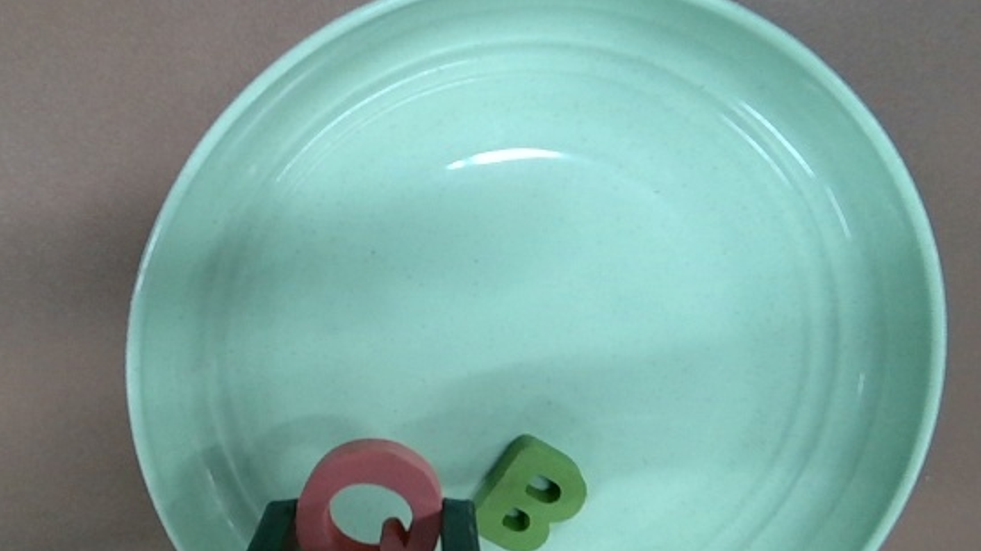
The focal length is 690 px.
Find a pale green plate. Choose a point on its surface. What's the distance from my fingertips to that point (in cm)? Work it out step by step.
Where the fingertips would meet: at (368, 537), depth ≈ 16.4 cm
Pale green plate: at (566, 204), depth ≈ 17.9 cm
Ahead = object depth − fingertip depth = 17.9 − 16.4 = 1.5 cm
Right of the fingertips ≈ 5.0 cm
Down from the fingertips ≈ -8.1 cm
Straight-line distance = √(ahead² + right² + down²) = √(1.5² + 5.0² + (-8.1)²) = 9.6 cm
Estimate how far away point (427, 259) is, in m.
0.18
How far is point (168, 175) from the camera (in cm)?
18.0
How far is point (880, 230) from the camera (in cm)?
16.3
